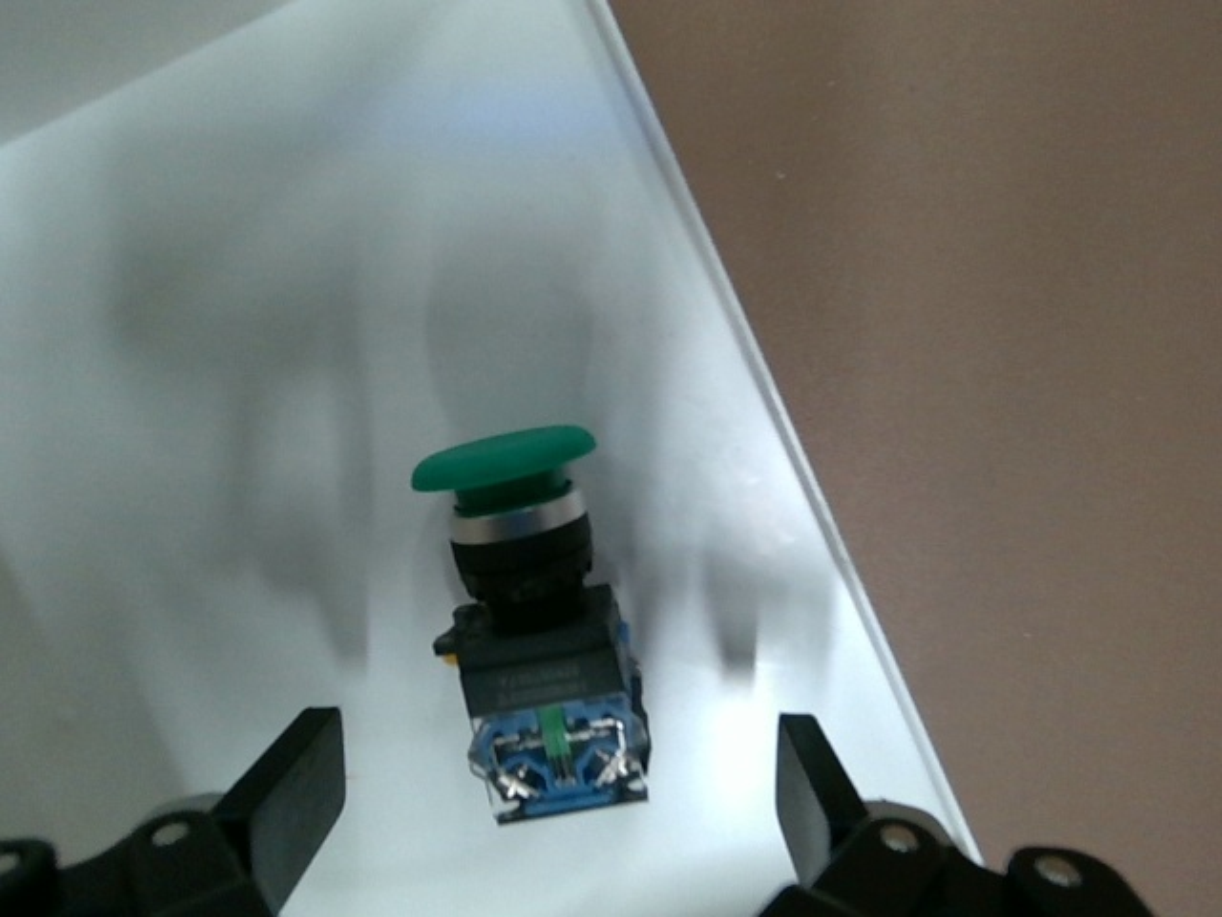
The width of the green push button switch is 0.016 m.
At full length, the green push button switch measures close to 0.036 m.
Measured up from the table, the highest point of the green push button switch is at 0.028 m.
